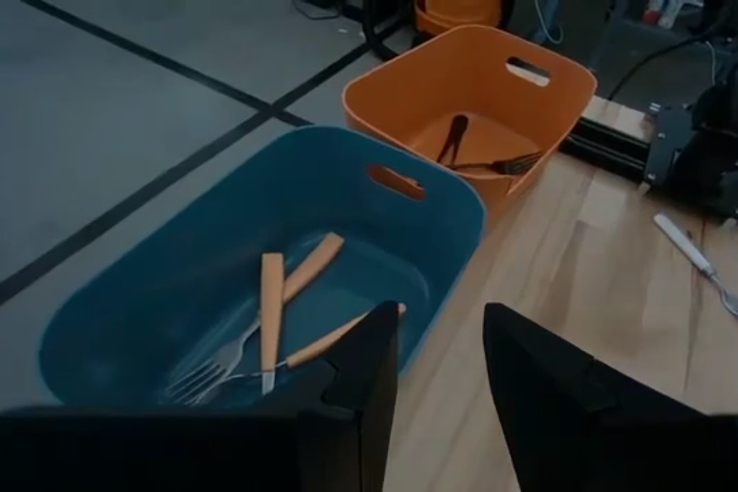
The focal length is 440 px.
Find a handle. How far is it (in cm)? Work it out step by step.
Pixel: (668, 227)
Edges: (656, 215), (713, 274)
Size in pixels = sqrt((713 - 656)^2 + (274 - 215)^2) = 82 px
Real size ≈ 9.0 cm
Distance = focal length * real size / size in pixels = 440 * 9.0 / 82 = 48.3 cm
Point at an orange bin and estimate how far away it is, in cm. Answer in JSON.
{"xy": [468, 75], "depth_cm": 57.6}
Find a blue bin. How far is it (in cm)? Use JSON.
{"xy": [167, 305], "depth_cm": 30.7}
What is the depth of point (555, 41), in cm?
258.7
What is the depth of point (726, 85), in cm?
45.1
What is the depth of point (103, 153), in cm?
168.9
